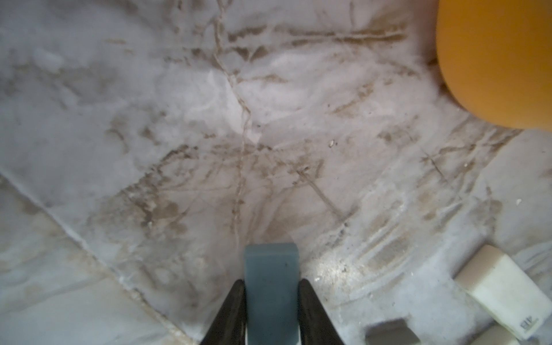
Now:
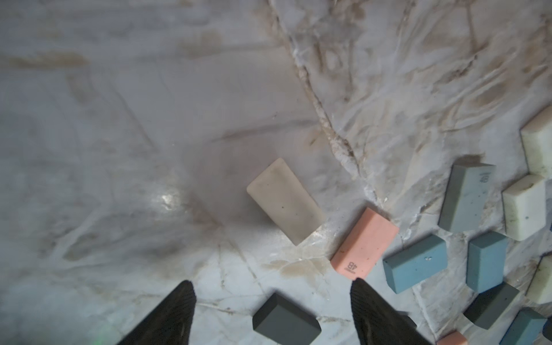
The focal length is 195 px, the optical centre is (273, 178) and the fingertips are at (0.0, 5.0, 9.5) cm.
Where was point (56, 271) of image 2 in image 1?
out of view
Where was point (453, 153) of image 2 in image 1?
[361, 324]
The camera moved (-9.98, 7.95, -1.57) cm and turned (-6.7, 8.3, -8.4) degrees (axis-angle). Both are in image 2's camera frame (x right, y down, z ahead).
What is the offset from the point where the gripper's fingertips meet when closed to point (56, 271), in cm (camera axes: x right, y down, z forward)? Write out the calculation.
In image 1: out of view, so can't triangulate
Depth ≈ 10.4 cm
Right of the camera ≈ -11.6 cm
Down from the camera ≈ 4.6 cm
From the fingertips = (right, down, depth) − fingertips = (-11.6, 4.6, 10.4) − (0.0, 5.0, 9.5) = (-11.6, -0.4, 0.9) cm
Between the fingers? no
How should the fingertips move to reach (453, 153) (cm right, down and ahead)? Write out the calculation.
In image 1: (361, 324)
Lens distortion: small
With the camera's turn undone = (361, 324) rotated by (6.7, -8.3, 8.4) degrees = (306, 294)
Parallax in x = 306 − 453 = -147 px
Pixels from centre = 306 − 273 = 33 px
Depth = (focal length × move right − pixels from centre × move ahead) / parallax = (195 × (-9.98) − 33 × (-1.57)) / (-147) = (-1946.1 − (-51.81)) / (-147) = -1894.29 / (-147) = 12.9 cm
Right of the camera = (x − centre x) × depth / focal length = (453 − 273) × 12.9 / 195 = 11.9 cm
Down from the camera = (y − centre y) × depth / focal length = (153 − 178) × 12.9 / 195 = -1.7 cm
From the fingertips = (right, down, depth) − fingertips = (11.9, -1.7, 12.9) − (0.0, 5.0, 9.5) = (11.9, -6.7, 3.4) cm
Between the fingers? no
